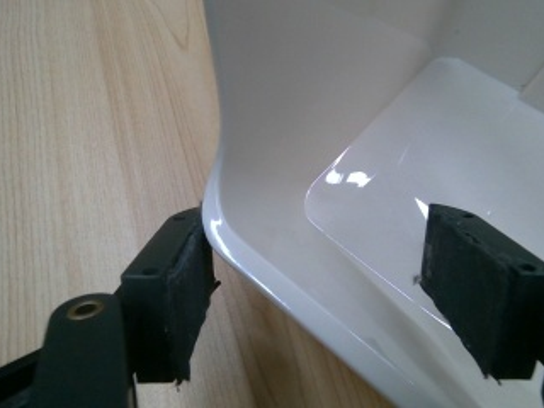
Report the depth value at the surface at (332, 182).
Answer: 159 mm
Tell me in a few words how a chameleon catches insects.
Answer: With its long, sticky tongue
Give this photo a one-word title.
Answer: Grasping
Depth-wise, the surface at (221, 298) or the tray floor located at (473, 162): which comes first?
Answer: the surface at (221, 298)
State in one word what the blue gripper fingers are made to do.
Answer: Black
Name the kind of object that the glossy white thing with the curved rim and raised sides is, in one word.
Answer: Container
